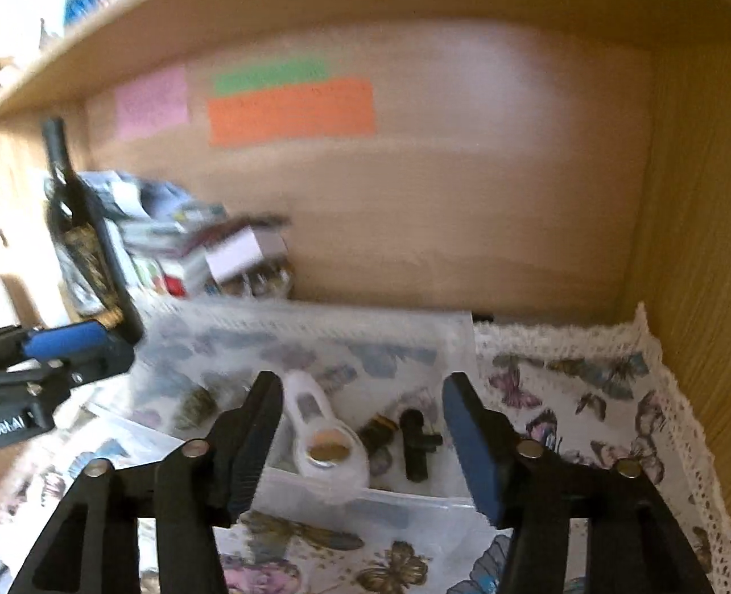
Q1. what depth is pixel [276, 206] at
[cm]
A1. It's about 40.4 centimetres away.

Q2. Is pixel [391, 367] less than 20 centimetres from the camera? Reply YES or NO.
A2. NO

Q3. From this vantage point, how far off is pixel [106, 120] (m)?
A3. Close to 0.374 metres.

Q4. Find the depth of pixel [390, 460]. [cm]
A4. Approximately 23.5 centimetres.

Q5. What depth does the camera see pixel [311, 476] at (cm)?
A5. Maybe 17.4 centimetres.

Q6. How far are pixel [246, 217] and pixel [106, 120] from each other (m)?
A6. Roughly 0.299 metres in a straight line.

